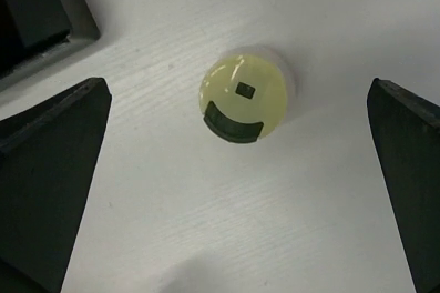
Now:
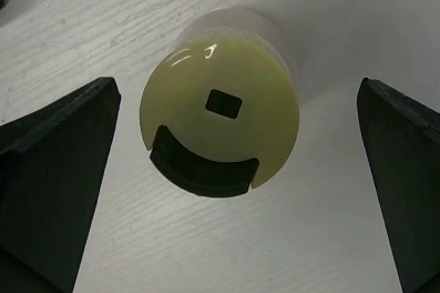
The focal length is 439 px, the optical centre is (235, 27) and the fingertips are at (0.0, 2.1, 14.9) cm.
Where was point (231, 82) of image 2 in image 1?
[250, 78]
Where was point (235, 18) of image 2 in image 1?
[255, 51]
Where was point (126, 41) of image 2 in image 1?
[180, 66]
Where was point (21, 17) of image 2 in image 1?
[109, 46]
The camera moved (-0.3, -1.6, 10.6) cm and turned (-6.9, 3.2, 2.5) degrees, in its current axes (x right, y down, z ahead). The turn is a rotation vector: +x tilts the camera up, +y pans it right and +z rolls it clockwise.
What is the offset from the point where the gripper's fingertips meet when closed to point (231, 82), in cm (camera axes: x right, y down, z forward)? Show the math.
Match in image 1: (250, 78)
Lens distortion: small
With the camera's turn undone = (250, 78) rotated by (6.9, -3.2, -2.5) degrees = (226, 25)
Shift in y = 25 - 82 = -57 px
Pixels from centre = 25 - 27 = -2 px
Depth = (focal length × move down - pixels from centre × move ahead) / shift = (439 × (-1.6) - (-2) × 10.6) / (-57) = (-702.4 - (-21.2)) / (-57) = -681.2 / (-57) = 12.0 cm
Right of the camera = (x - centre x) × depth / focal length = (231 - 235) × 12.0 / 439 = -0.1 cm
Down from the camera = (y - centre y) × depth / focal length = (82 - 27) × 12.0 / 439 = 1.5 cm
From the fingertips = (right, down, depth) - fingertips = (-0.1, 1.5, 12.0) - (0.0, 2.1, 14.9) = (-0.1, -0.6, -2.9) cm
Would the fingertips close on that exact spot? no
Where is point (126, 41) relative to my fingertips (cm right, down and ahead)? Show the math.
Match in image 1: (180, 66)
Lens distortion: small
With the camera's turn undone = (180, 66) rotated by (6.9, -3.2, -2.5) degrees = (156, 16)
Shift in x = 156 - 126 = 30 px
Pixels from centre = 156 - 235 = -79 px
Depth = (focal length × move right - pixels from centre × move ahead) / shift = (439 × (-0.3) - (-79) × 10.6) / 30 = (-131.7 - (-837.4)) / 30 = 705.7 / 30 = 23.5 cm
Right of the camera = (x - centre x) × depth / focal length = (126 - 235) × 23.5 / 439 = -5.8 cm
Down from the camera = (y - centre y) × depth / focal length = (41 - 27) × 23.5 / 439 = 0.7 cm
From the fingertips = (right, down, depth) - fingertips = (-5.8, 0.7, 23.5) - (0.0, 2.1, 14.9) = (-5.8, -1.4, 8.6) cm
Would the fingertips close on that exact spot? no
